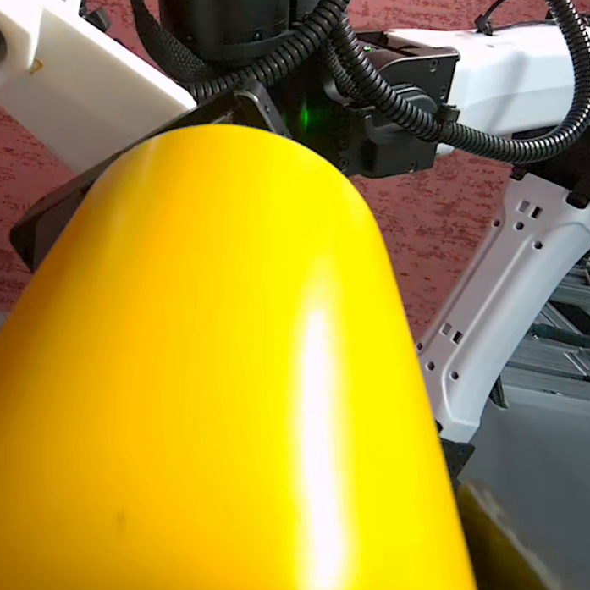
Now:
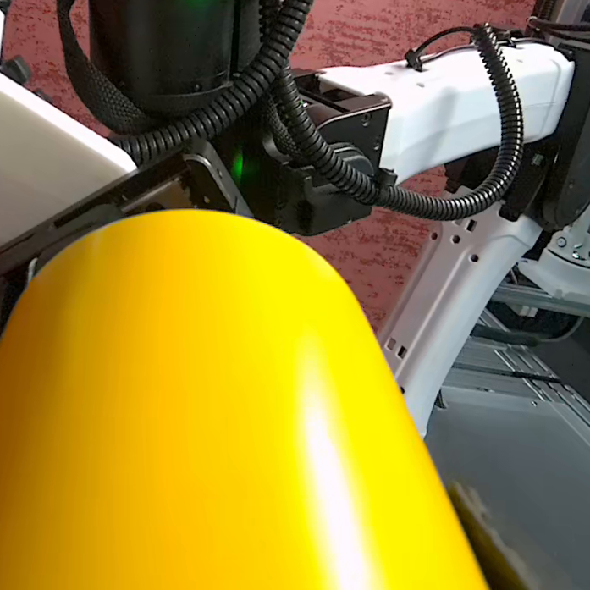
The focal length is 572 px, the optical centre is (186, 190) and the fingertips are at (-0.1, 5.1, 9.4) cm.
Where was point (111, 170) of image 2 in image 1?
[174, 107]
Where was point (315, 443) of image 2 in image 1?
[311, 337]
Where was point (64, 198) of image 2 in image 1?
[133, 132]
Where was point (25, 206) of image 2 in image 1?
[100, 137]
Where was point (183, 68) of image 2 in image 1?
[243, 18]
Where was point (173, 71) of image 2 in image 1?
[234, 22]
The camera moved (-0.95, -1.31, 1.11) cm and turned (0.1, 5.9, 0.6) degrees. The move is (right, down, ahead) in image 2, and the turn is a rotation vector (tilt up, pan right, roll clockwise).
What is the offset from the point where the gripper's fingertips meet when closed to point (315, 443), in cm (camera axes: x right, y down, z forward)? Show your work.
Match in image 1: (311, 337)
Lens distortion: small
Corrected for the turn = (311, 337) rotated by (-0.1, -5.9, -0.6) degrees = (252, 335)
Parallax in y = 335 - 443 = -108 px
Pixels from centre = 335 - 190 = 145 px
Depth = (focal length × move down - pixels from centre × move ahead) / parallax = (572 × (-1.31) - 145 × 1.11) / (-108) = (-749.32 - 160.95) / (-108) = -910.27 / (-108) = 8.4 cm
Right of the camera ≈ 1.9 cm
Down from the camera ≈ 3.5 cm
From the fingertips = (right, down, depth) - fingertips = (1.9, 3.5, 8.4) - (-0.1, 5.1, 9.4) = (2.0, -1.6, -1.0) cm
Would closing now pinch that exact spot? no
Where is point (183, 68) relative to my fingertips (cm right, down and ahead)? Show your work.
Match in image 1: (243, 18)
Lens distortion: small, but non-square pixels can throw off triangulation
Depth by eye ≈ 20.5 cm
Right of the camera ≈ -0.1 cm
Down from the camera ≈ -4.1 cm
From the fingertips = (right, down, depth) - fingertips = (-0.1, -4.1, 20.5) - (-0.1, 5.1, 9.4) = (0.0, -9.2, 11.1) cm
Would closing now pinch that exact spot? no
